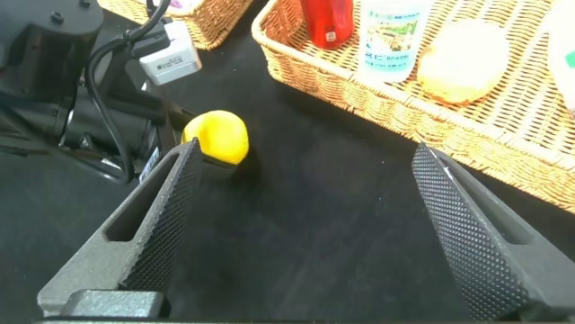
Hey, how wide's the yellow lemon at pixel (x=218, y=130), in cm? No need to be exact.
6 cm, roughly.
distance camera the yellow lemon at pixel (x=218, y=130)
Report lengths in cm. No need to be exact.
30 cm or so.
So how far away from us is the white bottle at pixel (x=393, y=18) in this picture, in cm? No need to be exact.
Maybe 24 cm.
